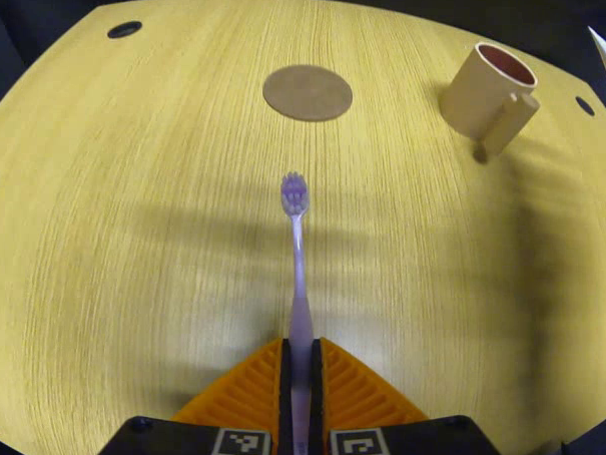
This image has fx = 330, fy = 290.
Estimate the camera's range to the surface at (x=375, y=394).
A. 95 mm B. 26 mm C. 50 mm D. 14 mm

A

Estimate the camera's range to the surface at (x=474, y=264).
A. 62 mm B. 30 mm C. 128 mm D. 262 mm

D

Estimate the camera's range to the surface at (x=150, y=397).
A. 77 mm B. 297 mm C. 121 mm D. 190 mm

D

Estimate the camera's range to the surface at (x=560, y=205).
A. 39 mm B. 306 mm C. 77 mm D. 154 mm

B

